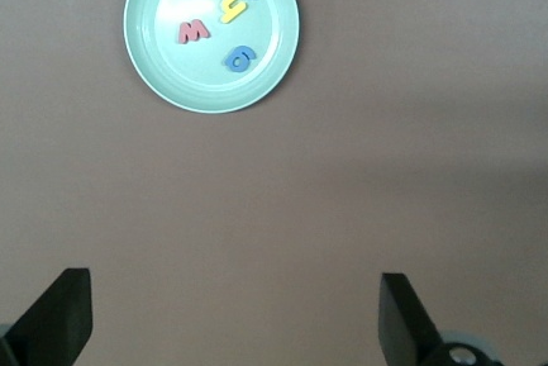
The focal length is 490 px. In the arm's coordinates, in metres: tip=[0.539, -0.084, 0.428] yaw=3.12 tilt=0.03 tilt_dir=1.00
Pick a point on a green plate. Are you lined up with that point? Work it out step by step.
Green plate: pixel (156, 56)
Spot straight below the gripper: (265, 121)
Offset right in the picture: about -0.127 m
Offset up in the picture: about 0.081 m
Picture right, in the arm's axes = (cos(yaw), sin(yaw)) = (cos(3.12), sin(3.12)) = (-1.000, 0.022)
Picture up, in the arm's axes = (-sin(yaw), cos(yaw)) = (-0.022, -1.000)
Move = offset right * picture right + offset up * picture up = -0.127 * (-1.000, 0.022) + 0.081 * (-0.022, -1.000) = (0.125, -0.084) m
Goal = tip + move = (0.539, -0.084) + (0.125, -0.084) = (0.664, -0.168) m
Distance to move = sqrt(0.125^2 + (-0.084)^2) = 0.151 m
Lined up (within 0.02 m)? 0.151 >= 0.02, so no
